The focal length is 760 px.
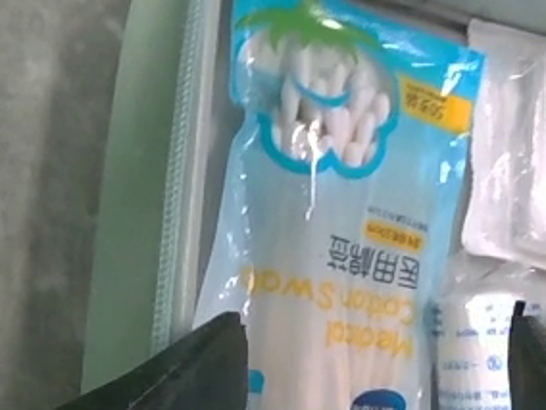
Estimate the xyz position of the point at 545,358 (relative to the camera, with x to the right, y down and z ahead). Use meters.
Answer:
(0.042, 0.024, 0.112)

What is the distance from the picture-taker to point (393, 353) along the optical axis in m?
0.244

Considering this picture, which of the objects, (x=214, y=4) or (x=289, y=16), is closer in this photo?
(x=214, y=4)

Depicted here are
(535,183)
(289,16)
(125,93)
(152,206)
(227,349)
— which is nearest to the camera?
(227,349)

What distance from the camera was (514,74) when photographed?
27.9 centimetres

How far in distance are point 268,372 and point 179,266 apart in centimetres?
8.1

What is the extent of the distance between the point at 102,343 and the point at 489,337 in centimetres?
11.6

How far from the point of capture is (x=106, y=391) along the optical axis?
0.108m

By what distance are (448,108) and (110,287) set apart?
132 mm

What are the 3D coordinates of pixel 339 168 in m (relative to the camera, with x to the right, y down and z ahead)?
(0.021, -0.011, 0.234)

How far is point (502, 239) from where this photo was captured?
0.263m

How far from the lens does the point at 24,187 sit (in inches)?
8.90

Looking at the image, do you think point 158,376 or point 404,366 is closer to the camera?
point 158,376

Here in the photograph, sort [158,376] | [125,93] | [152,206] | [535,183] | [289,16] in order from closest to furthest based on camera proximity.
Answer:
[158,376]
[152,206]
[125,93]
[289,16]
[535,183]

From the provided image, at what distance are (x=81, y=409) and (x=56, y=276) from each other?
130mm

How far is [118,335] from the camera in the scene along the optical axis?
7.19 inches

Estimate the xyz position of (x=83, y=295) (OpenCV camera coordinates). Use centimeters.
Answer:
(-5.3, 2.6, 22.8)

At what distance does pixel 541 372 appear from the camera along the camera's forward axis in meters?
0.110

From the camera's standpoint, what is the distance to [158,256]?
15.4cm

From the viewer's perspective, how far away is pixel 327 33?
0.244 metres

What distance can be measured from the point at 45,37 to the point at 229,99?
0.180ft

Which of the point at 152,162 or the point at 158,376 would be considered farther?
the point at 152,162

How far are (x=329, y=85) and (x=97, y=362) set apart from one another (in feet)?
0.353
